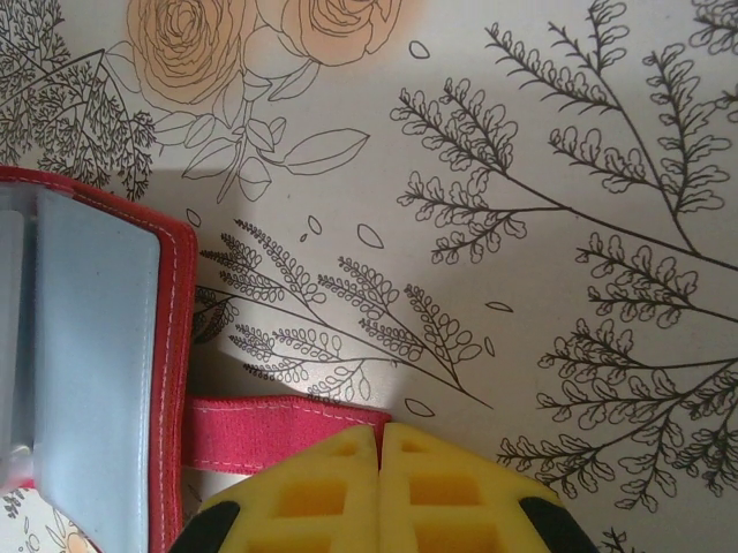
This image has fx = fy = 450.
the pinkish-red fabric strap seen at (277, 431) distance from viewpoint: 0.105 m
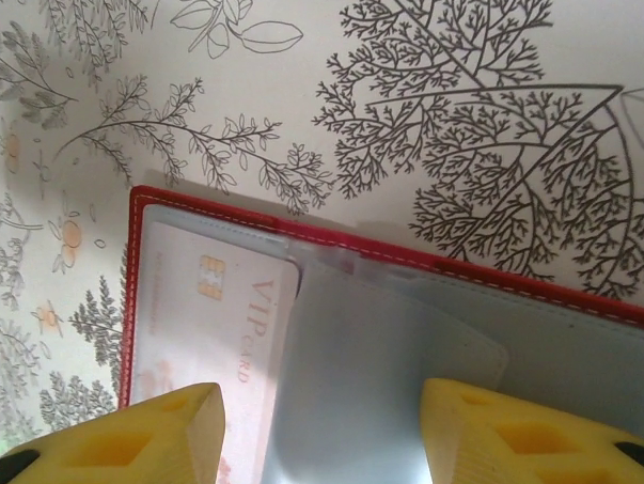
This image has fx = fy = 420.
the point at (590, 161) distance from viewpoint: 0.079 m
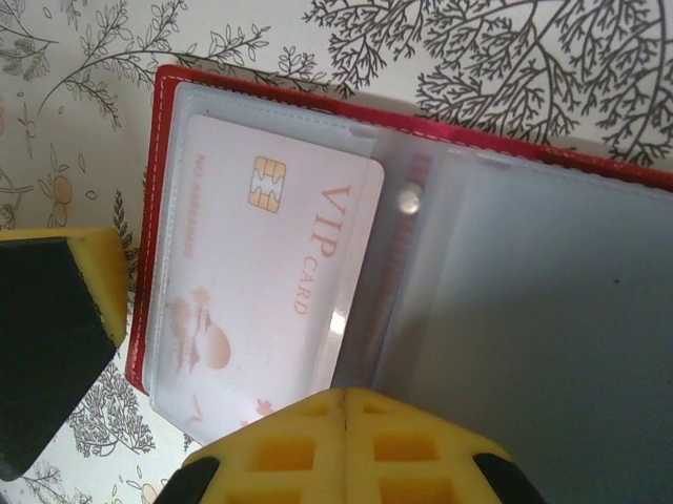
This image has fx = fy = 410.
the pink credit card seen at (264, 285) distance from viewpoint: 0.105 m
